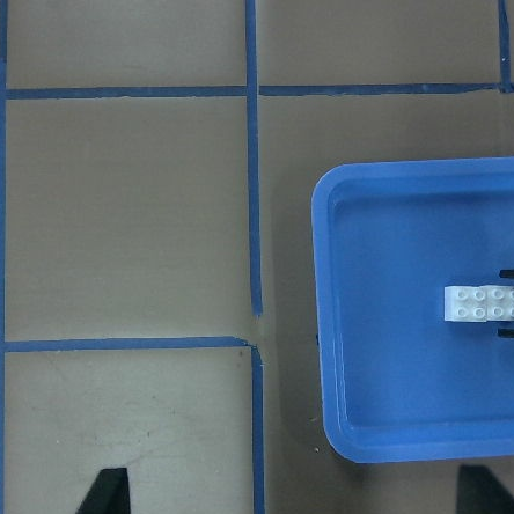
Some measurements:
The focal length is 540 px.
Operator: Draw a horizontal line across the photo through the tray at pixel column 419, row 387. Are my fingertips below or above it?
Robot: below
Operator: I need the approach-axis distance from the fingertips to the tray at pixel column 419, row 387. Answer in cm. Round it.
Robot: 34 cm
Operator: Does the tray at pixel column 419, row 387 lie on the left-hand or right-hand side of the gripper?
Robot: right
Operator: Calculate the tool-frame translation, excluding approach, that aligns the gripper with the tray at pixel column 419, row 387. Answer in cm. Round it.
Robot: 14 cm to the right, 8 cm down
